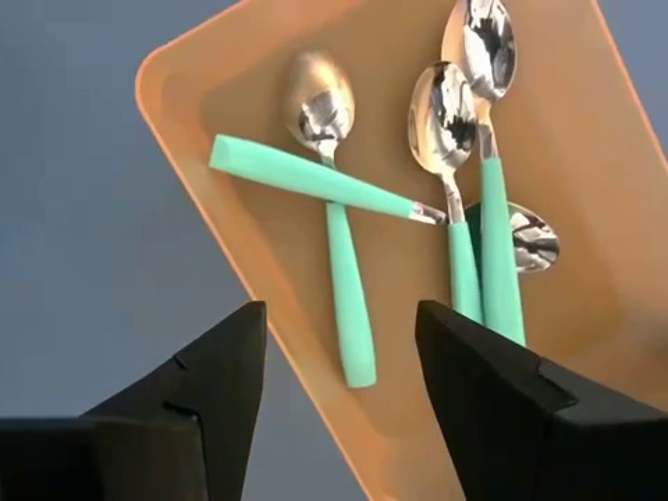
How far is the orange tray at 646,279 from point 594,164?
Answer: I'd say 7 centimeters.
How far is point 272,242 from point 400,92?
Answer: I'd say 11 centimeters.
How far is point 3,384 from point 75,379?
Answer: I'd say 5 centimeters.
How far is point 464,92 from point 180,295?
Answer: I'd say 20 centimeters.
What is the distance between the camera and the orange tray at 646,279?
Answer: 26 centimeters, roughly.
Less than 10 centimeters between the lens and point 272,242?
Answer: nope
